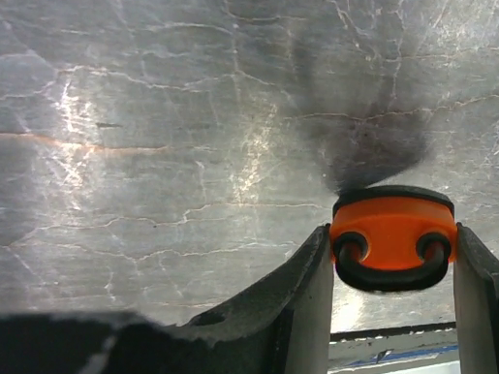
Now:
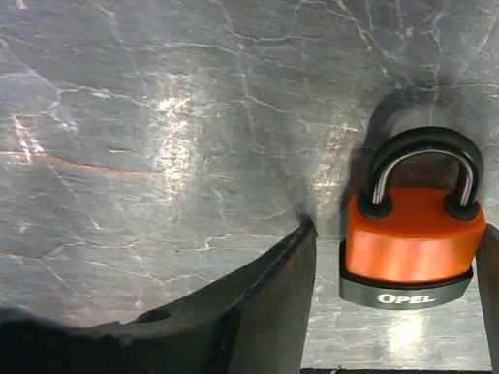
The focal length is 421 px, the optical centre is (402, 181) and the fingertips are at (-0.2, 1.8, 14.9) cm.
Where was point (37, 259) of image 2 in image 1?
[5, 246]
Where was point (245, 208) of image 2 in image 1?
[225, 178]
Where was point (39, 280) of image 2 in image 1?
[3, 270]
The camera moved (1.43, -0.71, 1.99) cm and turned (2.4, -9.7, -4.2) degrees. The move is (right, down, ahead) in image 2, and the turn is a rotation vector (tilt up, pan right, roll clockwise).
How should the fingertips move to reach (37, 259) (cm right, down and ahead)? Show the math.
Same point in image 1: (5, 246)
Lens distortion: small
Without the rotation = (5, 246) rotated by (-2.4, 9.7, 4.2) degrees = (117, 231)
Disparity in x = 117 − 37 = 80 px
Pixels from centre = 117 − 402 = -285 px
Depth = (focal length × move right − pixels from centre × move ahead) / disparity = (421 × 1.43 − (-285) × 1.99) / 80 = (602.03 − (-567.15)) / 80 = 1169.18 / 80 = 14.6 cm
Right of the camera = (x − centre x) × depth / focal length = (37 − 402) × 14.6 / 421 = -12.7 cm
Down from the camera = (y − centre y) × depth / focal length = (259 − 181) × 14.6 / 421 = 2.7 cm
From the fingertips = (right, down, depth) − fingertips = (-12.7, 2.7, 14.6) − (-0.2, 1.8, 14.9) = (-12.5, 0.9, -0.3) cm
Between the fingers? no
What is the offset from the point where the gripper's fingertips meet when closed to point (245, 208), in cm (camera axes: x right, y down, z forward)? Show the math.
Same point in image 1: (225, 178)
Lens distortion: small
Without the rotation = (225, 178) rotated by (-2.4, 9.7, 4.2) degrees = (304, 186)
Disparity in x = 304 − 245 = 59 px
Pixels from centre = 304 − 402 = -98 px
Depth = (focal length × move right − pixels from centre × move ahead) / disparity = (421 × 1.43 − (-98) × 1.99) / 59 = (602.03 − (-195.02)) / 59 = 797.05 / 59 = 13.5 cm
Right of the camera = (x − centre x) × depth / focal length = (245 − 402) × 13.5 / 421 = -5.0 cm
Down from the camera = (y − centre y) × depth / focal length = (208 − 181) × 13.5 / 421 = 0.9 cm
From the fingertips = (right, down, depth) − fingertips = (-5.0, 0.9, 13.5) − (-0.2, 1.8, 14.9) = (-4.8, -0.9, -1.4) cm
Between the fingers? maybe
